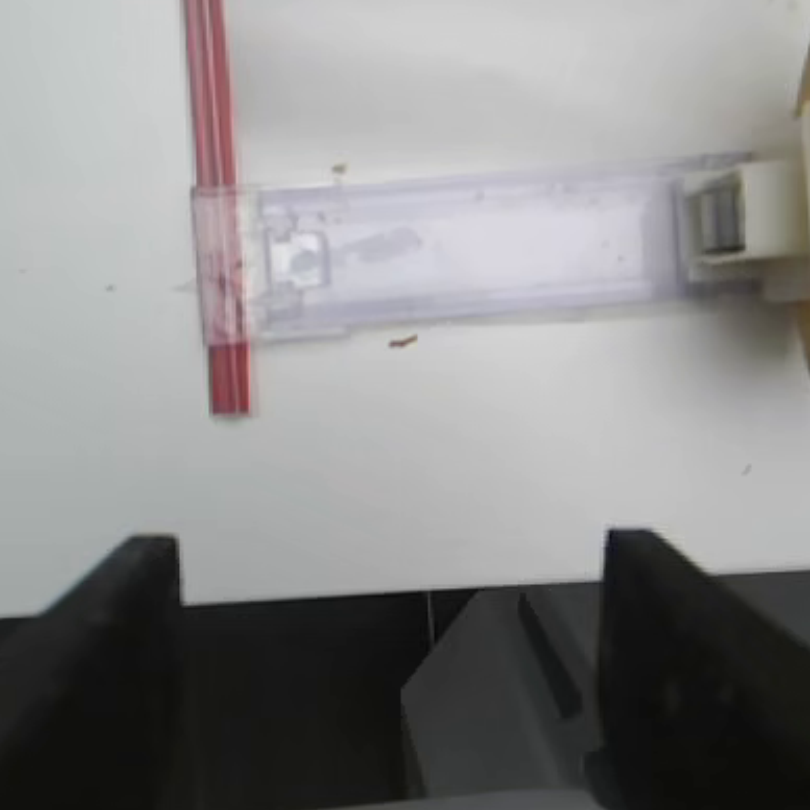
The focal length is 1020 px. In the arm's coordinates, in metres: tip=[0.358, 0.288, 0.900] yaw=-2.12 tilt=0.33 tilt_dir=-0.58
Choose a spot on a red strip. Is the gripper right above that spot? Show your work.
Red strip: at (209, 15)
Where the gripper would land: (381, 456)
Gap right in the picture ≈ -0.041 m
Gap up in the picture ≈ 0.112 m
Picture right, in the arm's axes = (cos(yaw), sin(yaw)) = (cos(-2.12), sin(-2.12)) = (-0.522, -0.853)
Picture up, in the arm's axes = (-sin(yaw), cos(yaw)) = (0.853, -0.522)
Move = gap right × picture right + gap up × picture up = -0.041 × (-0.522, -0.853) + 0.112 × (0.853, -0.522) = (0.117, -0.023) m
New position = tip + move = (0.358, 0.288) + (0.117, -0.023) = (0.475, 0.265) m
Distance to move = √(0.117² + (-0.023)²) = 0.119 m
Lined up (within 0.02 m)? 0.119 ≥ 0.02, so no
